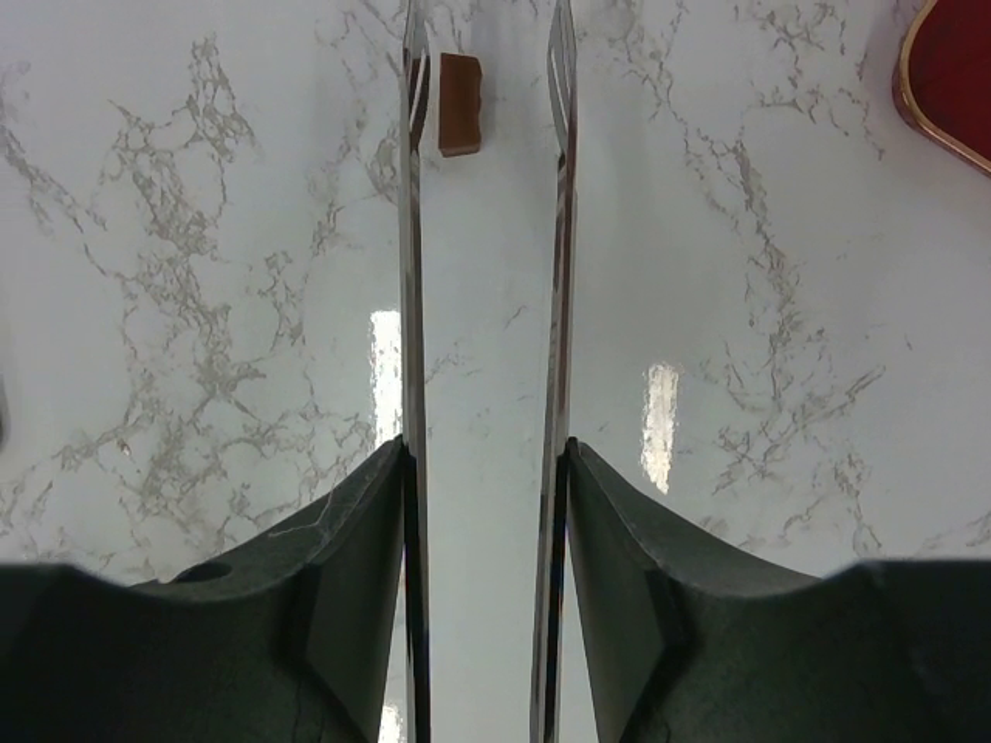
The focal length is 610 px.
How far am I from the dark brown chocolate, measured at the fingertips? ~171mm
